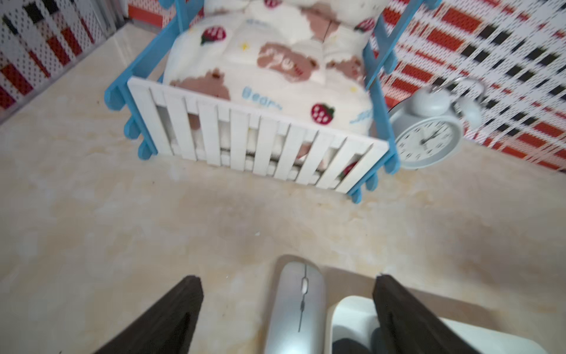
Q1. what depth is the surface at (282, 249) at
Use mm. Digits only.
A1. 247

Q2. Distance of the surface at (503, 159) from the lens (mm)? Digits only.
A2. 484

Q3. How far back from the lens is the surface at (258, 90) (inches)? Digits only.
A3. 9.4

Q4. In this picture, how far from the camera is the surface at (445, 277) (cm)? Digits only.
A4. 28.5

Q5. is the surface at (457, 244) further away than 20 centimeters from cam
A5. Yes.

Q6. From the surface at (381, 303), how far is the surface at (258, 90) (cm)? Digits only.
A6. 22.4

